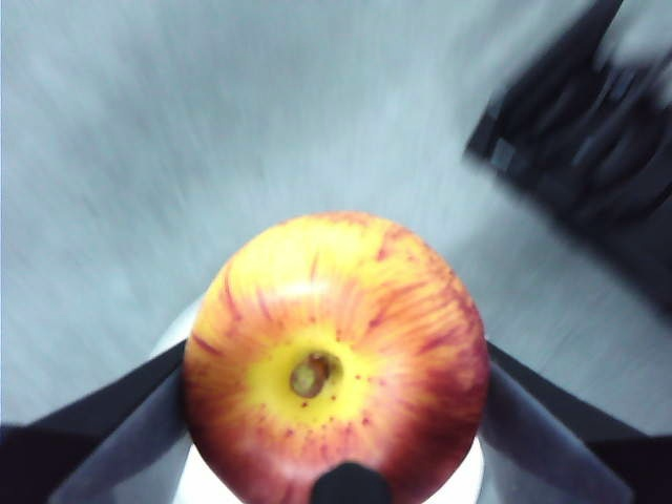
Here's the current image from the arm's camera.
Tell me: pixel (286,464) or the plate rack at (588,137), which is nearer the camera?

pixel (286,464)

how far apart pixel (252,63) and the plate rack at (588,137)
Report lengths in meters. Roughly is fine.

0.24

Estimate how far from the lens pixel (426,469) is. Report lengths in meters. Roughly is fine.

0.11

